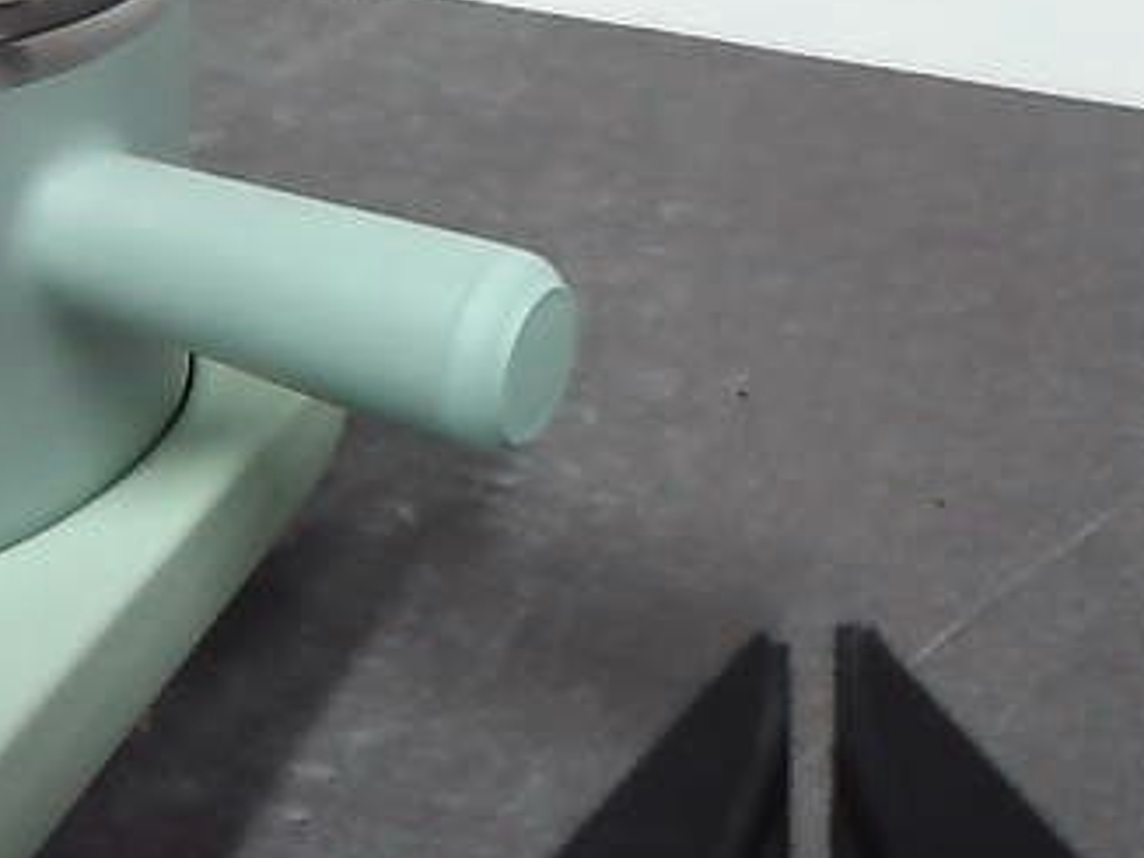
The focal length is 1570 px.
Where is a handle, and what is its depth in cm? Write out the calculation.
Location: (421, 327)
Edges: (32, 202), (567, 369)
Span in the image = √((567 - 32)² + (369 - 202)²) = 560 px
Real span ≈ 8.5 cm
Depth = focal length × real span / span in the image = 1570 × 8.5 / 560 = 23.8 cm
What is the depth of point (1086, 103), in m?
0.727
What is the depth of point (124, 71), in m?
0.257
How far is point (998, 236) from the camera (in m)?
0.579
